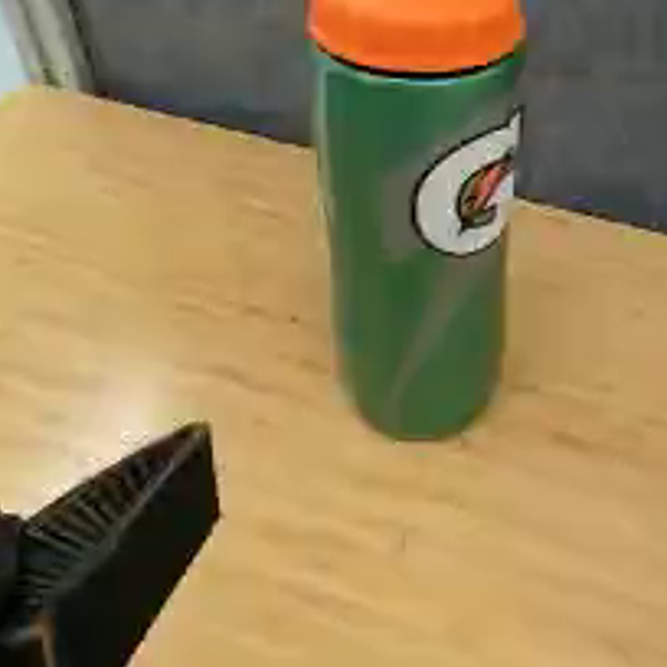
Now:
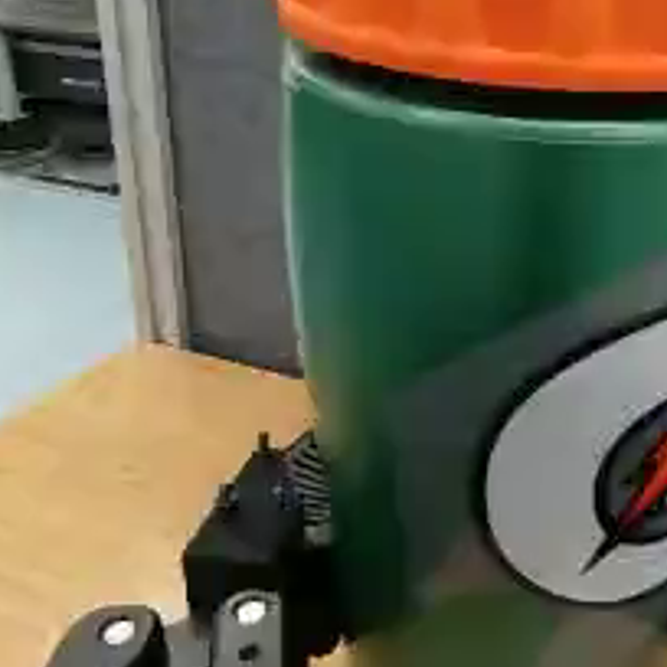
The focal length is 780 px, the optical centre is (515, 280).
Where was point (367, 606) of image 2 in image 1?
moved
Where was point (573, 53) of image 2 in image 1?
moved
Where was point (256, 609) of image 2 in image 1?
moved
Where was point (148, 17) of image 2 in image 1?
out of view
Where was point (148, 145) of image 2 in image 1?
out of view
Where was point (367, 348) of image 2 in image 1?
moved
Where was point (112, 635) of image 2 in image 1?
moved
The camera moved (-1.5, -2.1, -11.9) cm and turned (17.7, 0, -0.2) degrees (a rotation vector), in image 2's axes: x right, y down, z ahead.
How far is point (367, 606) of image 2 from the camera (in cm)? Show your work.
Same point in image 1: it moved, so can't triangulate
Estimated depth ≈ 12.0 cm
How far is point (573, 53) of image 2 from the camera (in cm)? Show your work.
Same point in image 1: it moved, so can't triangulate
Estimated depth ≈ 7.2 cm
